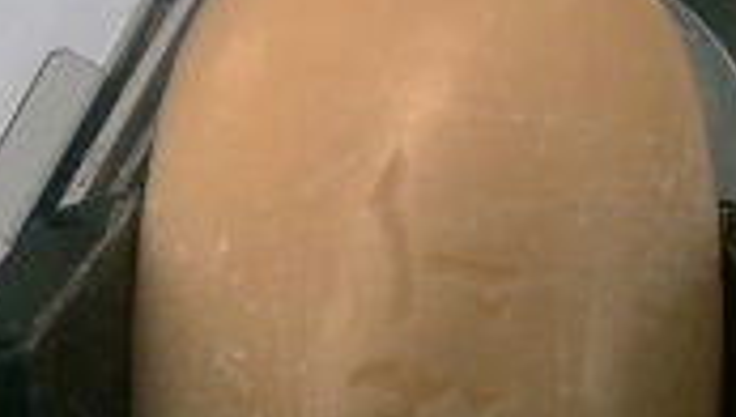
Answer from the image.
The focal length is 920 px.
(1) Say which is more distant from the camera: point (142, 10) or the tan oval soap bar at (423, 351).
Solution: Point (142, 10) is the farther one.
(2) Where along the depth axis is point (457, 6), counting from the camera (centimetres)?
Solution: The depth is 9.0 centimetres.
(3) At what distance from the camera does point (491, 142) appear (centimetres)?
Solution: Point (491, 142) sits about 8.5 centimetres away.
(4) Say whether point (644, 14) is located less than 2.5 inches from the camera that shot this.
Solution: no
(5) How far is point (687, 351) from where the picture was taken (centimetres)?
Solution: Maybe 9.1 centimetres.
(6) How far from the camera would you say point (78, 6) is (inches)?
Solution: That's 6.9 inches.
